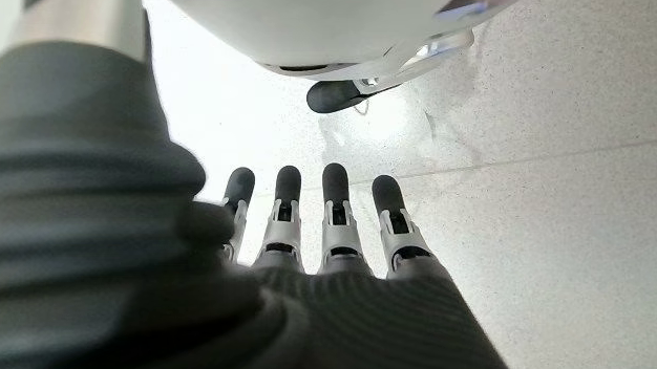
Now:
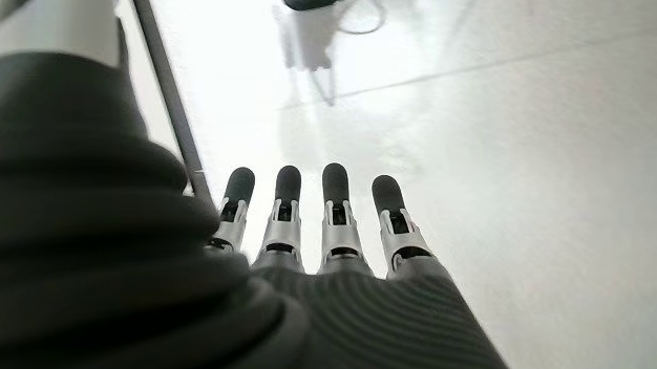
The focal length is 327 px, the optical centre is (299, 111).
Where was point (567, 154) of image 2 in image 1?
[500, 268]
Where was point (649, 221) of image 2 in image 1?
[584, 339]
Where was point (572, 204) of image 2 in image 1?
[509, 318]
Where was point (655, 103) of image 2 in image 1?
[579, 224]
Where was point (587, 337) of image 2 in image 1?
out of view
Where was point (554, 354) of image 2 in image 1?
out of view
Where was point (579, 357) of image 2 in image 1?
out of view
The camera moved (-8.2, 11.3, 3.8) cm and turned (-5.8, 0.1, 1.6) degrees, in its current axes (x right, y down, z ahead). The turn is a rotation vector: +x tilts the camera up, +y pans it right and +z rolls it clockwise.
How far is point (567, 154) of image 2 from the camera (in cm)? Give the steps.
Same point in image 1: (500, 268)
Lens distortion: too large to triangulate
Depth by eye ≈ 49.5 cm
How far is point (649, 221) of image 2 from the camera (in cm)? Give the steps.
Same point in image 1: (584, 339)
Lens distortion: too large to triangulate
Depth by eye ≈ 49.5 cm
